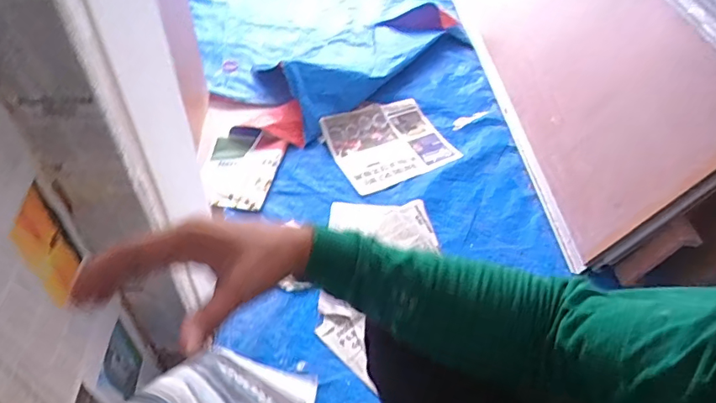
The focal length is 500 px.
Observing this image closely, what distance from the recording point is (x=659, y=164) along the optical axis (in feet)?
3.286

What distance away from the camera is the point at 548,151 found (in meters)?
1.215

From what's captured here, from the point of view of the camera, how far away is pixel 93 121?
0.493 metres

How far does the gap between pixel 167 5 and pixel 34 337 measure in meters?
0.986

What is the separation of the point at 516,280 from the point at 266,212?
83.7 centimetres

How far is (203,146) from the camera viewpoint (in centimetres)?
134.5

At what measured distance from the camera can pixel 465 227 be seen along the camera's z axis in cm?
119.7

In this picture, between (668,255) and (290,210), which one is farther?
(290,210)

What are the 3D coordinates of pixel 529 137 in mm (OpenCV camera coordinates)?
(451, -170, 1322)

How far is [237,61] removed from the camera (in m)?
1.614

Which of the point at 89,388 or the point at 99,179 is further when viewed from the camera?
the point at 89,388

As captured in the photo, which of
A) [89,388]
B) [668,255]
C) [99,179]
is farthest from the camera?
[668,255]

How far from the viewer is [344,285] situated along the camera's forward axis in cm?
42.7

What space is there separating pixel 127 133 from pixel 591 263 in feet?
3.100

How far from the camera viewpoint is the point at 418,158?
1.350 meters

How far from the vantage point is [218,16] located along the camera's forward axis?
1.776 metres

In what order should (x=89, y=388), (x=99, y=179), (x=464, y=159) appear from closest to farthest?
(x=99, y=179) < (x=89, y=388) < (x=464, y=159)

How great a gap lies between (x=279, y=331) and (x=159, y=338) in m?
0.225

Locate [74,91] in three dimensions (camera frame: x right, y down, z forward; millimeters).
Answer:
(-263, -102, 464)

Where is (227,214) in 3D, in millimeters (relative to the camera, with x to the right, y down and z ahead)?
(-307, 31, 1176)

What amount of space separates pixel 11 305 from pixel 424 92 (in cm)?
122.0

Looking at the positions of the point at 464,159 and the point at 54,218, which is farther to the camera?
the point at 464,159

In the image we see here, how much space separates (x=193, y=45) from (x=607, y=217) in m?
1.110
